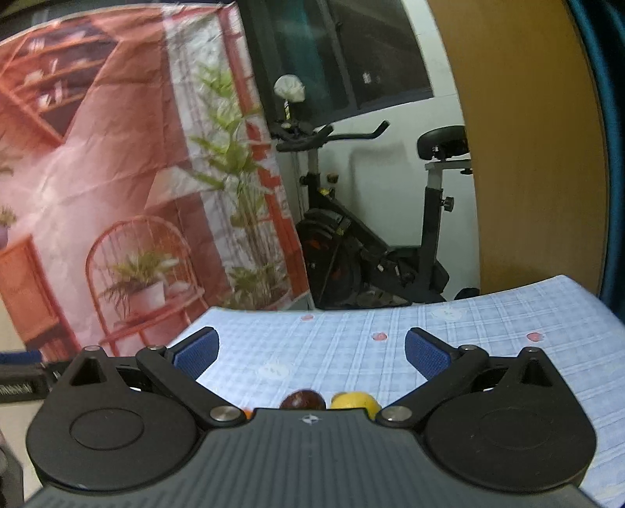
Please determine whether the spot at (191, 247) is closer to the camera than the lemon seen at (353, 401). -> No
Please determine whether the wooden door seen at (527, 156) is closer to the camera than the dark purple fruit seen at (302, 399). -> No
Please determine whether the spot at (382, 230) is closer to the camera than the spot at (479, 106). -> No
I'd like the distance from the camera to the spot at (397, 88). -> 120.4 centimeters
